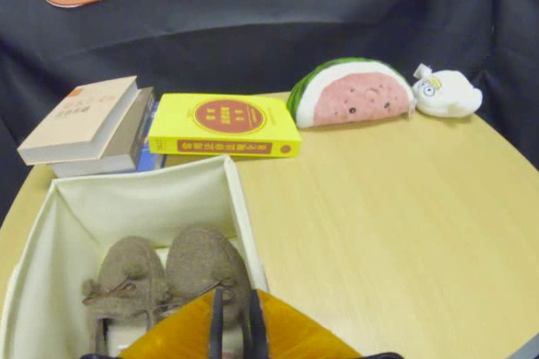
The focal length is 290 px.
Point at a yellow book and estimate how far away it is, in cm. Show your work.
Position in the image: (207, 124)
Edges: (153, 122), (296, 127)
Size in pixels = √((296 - 153)² + (127 - 122)²) = 143 px
True size ≈ 26.4 cm
Distance from the camera = focal length · true size / size in pixels = 290 · 26.4 / 143 = 53.5 cm
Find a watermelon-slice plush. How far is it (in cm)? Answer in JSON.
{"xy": [354, 90], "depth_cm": 53.8}
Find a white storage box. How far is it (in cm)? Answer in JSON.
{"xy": [104, 208], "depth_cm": 27.8}
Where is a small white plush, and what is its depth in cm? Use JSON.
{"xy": [448, 99], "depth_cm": 56.2}
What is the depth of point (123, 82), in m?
0.57
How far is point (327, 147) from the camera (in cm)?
54.9
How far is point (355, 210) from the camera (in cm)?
41.2
